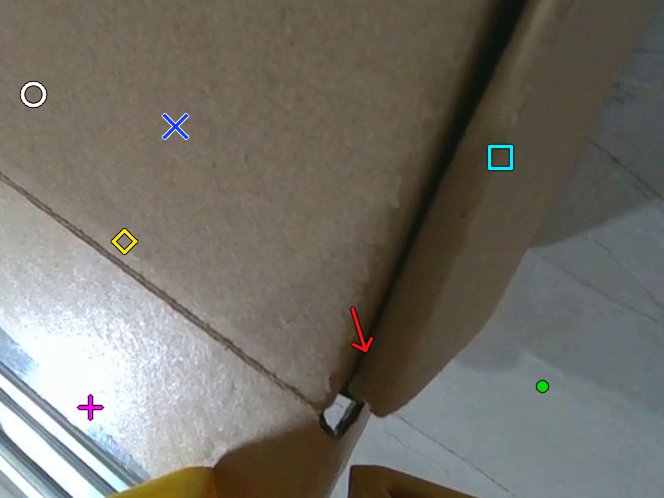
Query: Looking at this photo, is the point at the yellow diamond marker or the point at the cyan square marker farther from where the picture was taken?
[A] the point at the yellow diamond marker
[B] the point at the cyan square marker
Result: A
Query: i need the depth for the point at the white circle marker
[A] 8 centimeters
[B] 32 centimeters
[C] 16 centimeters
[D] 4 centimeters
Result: A
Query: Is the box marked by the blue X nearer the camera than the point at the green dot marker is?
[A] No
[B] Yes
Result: B
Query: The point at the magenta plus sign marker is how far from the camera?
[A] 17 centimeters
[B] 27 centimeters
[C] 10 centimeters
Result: C
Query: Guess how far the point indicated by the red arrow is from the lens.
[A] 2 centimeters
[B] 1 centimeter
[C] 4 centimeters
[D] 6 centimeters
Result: D
